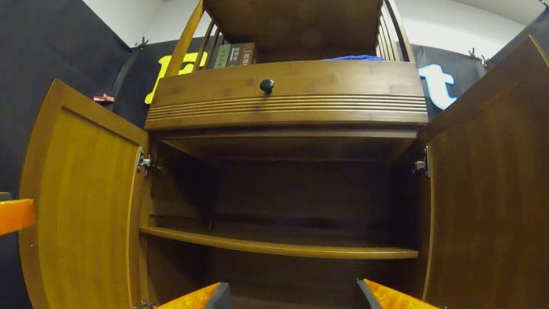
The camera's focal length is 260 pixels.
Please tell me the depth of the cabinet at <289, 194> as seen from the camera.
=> 0.731 metres
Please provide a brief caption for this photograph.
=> Open wooden cabinet before a gripper
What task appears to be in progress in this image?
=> A gripper appears to be working at a wooden cabinet whose two doors stand open.
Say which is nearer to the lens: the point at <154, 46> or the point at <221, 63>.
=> The point at <221, 63>
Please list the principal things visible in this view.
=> The view shows a wooden cabinet with two open doors, a shelf, a drawer with a dark knob, books, something blue on top, yellow and pale blue shapes on a dark wall, and orange gripper tips.
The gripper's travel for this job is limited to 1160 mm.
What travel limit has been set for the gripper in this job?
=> 1160 mm
